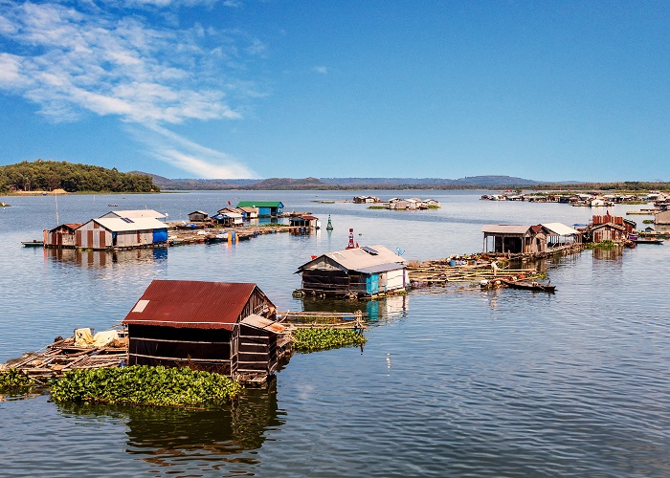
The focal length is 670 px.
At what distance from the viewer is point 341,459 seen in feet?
91.6

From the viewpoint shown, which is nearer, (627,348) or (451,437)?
(451,437)

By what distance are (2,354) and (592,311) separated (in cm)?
4625

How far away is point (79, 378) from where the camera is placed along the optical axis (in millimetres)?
34969

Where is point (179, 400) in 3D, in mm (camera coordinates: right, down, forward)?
(-7862, 8153, 33688)

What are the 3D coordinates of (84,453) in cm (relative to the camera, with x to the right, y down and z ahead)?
(-1080, 927, 2877)

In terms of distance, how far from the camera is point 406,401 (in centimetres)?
3453

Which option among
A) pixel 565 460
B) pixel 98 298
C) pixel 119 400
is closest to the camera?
pixel 565 460

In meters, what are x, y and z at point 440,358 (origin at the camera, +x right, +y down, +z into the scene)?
(6.72, 7.63, 42.31)

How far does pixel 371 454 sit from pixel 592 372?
17738mm

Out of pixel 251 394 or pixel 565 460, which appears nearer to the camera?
pixel 565 460

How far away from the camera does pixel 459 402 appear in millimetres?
34375

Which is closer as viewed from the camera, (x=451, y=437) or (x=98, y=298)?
(x=451, y=437)

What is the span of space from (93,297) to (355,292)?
25000 mm

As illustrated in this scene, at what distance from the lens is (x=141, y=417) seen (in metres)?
32.6

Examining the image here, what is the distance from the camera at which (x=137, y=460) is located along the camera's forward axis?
28.2 metres

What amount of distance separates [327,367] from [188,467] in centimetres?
1429

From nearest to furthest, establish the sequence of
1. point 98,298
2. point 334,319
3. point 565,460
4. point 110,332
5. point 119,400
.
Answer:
point 565,460 → point 119,400 → point 110,332 → point 334,319 → point 98,298

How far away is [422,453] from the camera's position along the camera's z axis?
28.6 meters

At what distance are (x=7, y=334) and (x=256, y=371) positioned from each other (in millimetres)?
22804

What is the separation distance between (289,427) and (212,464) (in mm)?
4768

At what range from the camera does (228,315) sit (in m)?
35.1

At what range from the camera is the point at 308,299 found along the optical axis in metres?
62.5
